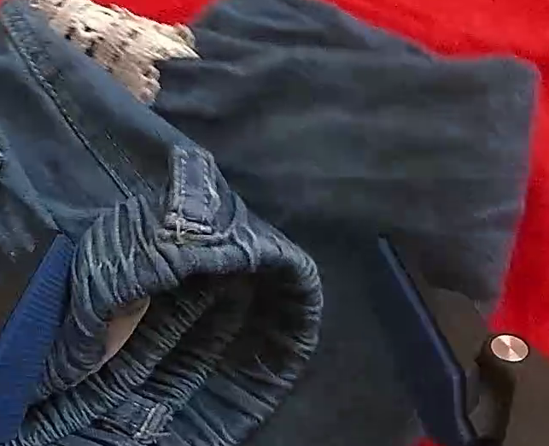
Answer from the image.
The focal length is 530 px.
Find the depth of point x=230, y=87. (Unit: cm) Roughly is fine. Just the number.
13
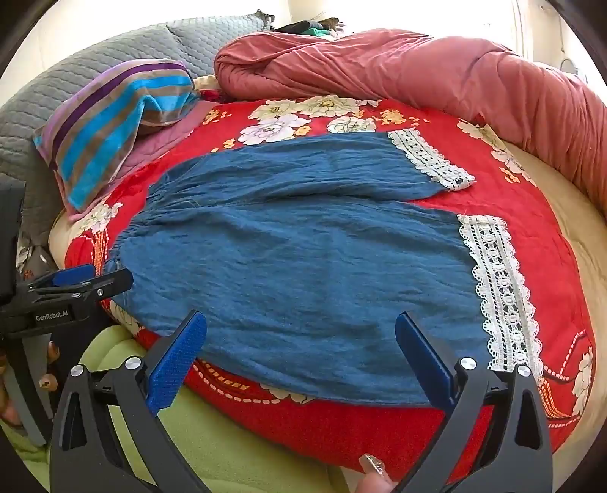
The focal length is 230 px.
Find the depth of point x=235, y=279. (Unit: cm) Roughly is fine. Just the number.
21
